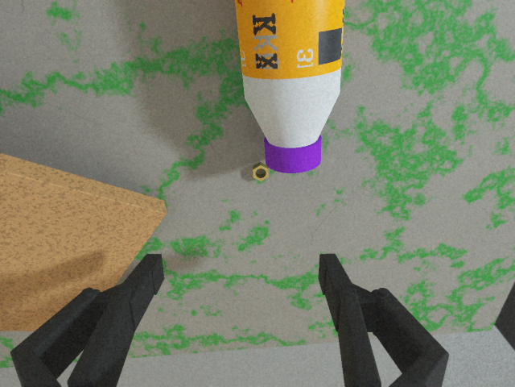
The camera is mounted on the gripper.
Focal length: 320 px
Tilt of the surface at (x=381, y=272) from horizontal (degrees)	0°
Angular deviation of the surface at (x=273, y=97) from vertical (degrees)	63°
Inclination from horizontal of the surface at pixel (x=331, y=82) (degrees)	42°
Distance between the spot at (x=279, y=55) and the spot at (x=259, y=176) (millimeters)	86 mm
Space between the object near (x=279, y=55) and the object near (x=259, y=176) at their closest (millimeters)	14 mm
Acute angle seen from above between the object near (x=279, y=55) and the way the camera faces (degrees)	1°
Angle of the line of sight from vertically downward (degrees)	31°
